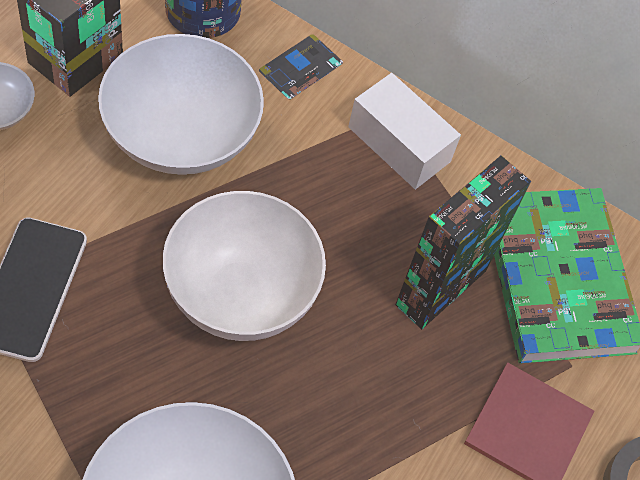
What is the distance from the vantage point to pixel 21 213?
3.956ft

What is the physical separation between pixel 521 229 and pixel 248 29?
15.68 inches

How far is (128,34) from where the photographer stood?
1.334m

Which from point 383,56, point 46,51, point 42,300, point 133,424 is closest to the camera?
point 133,424

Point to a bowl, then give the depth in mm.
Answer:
(243, 265), 1197 mm

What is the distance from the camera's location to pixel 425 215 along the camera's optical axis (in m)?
1.256

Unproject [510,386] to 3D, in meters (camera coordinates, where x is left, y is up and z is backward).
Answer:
(-0.189, -0.146, -1.159)

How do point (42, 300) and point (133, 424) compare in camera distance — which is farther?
point (42, 300)

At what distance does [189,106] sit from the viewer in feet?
4.233

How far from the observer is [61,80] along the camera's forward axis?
4.159 ft

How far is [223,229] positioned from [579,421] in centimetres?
40.4

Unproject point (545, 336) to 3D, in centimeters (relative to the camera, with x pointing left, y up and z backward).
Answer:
(-22.7, -9.7, -117.2)

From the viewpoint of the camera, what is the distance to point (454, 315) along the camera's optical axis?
120.1 centimetres

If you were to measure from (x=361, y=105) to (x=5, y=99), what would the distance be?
0.387 meters

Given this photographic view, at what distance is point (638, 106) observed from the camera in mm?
1472

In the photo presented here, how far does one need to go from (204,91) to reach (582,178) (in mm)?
608

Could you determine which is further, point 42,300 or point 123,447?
point 42,300

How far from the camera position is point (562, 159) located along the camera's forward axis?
163.2 centimetres
